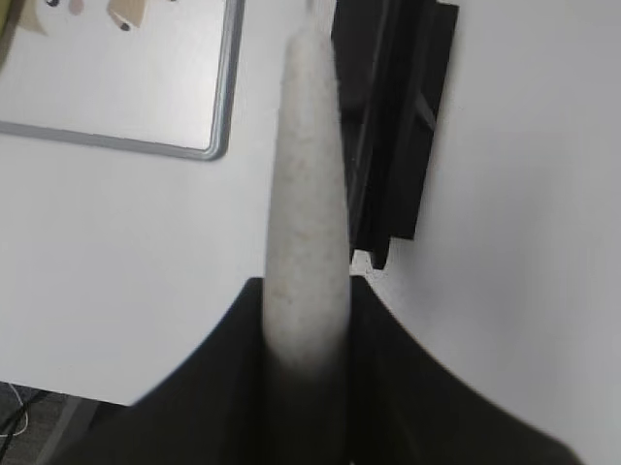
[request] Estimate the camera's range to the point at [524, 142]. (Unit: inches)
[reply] 12.5 inches
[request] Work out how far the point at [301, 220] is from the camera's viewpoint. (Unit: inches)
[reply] 3.7 inches
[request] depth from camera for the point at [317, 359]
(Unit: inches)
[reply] 3.5 inches
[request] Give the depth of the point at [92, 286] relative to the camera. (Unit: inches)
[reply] 13.9 inches
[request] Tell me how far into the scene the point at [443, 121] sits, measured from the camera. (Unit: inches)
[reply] 12.6 inches
